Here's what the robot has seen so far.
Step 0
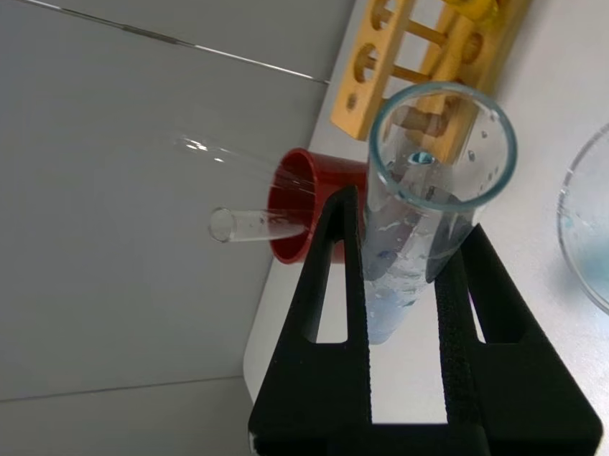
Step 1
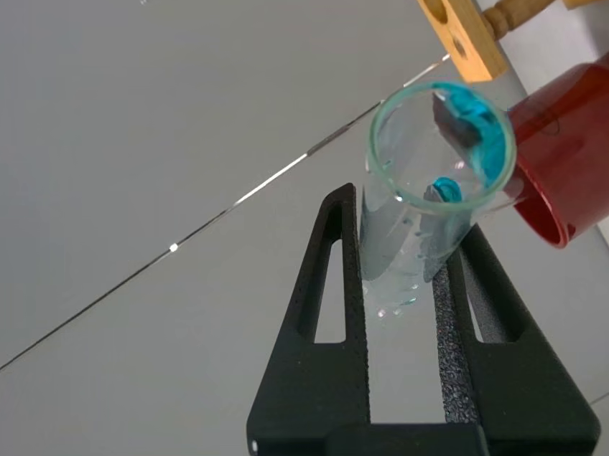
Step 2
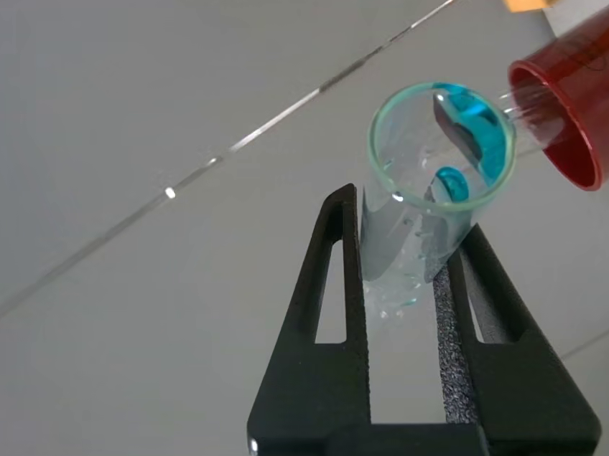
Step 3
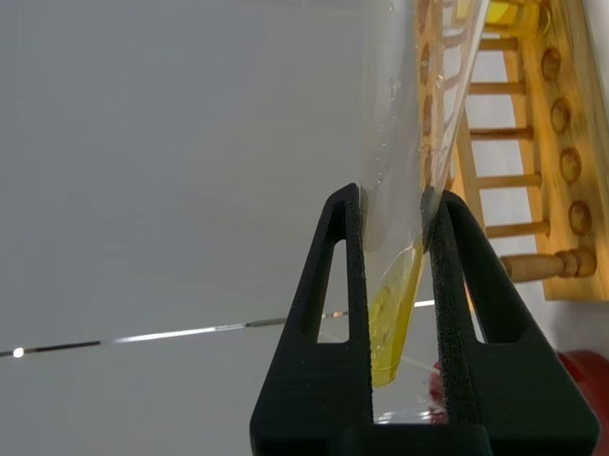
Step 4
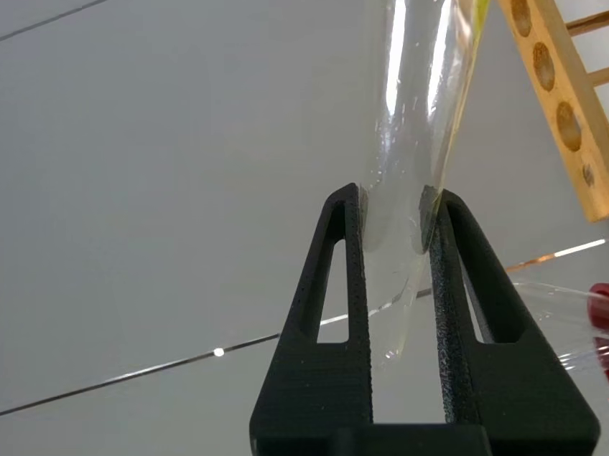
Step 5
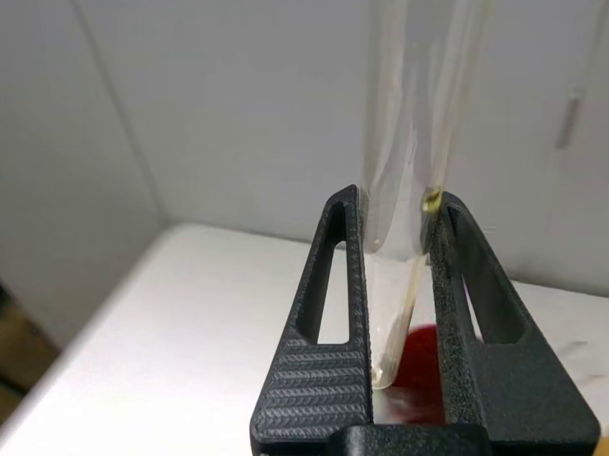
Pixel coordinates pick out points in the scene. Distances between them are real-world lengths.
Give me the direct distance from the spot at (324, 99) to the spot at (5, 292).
approx. 90.7 centimeters

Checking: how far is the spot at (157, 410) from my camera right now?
approx. 40.2 centimeters

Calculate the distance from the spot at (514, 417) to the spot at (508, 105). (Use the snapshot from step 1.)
approx. 40.8 centimeters

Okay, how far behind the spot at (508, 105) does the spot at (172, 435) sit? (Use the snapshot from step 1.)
approx. 11.6 centimeters

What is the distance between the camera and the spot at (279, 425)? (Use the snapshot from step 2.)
approx. 7.0 centimeters

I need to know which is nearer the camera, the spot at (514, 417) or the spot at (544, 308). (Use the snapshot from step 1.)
the spot at (514, 417)

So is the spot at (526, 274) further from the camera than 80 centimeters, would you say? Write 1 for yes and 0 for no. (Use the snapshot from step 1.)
0

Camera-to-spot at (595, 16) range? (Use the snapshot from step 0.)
approx. 22.8 centimeters

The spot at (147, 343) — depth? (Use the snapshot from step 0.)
approx. 57.9 centimeters

